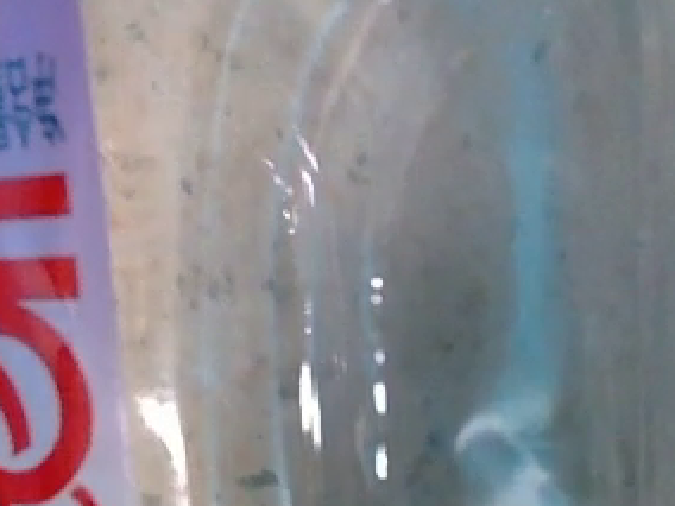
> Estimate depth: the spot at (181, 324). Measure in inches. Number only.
5.5
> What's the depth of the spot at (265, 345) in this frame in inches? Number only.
5.4
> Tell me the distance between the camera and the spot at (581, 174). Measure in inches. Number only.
5.2
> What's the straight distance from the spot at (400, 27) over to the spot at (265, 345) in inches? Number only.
2.0
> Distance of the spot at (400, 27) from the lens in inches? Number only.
5.4
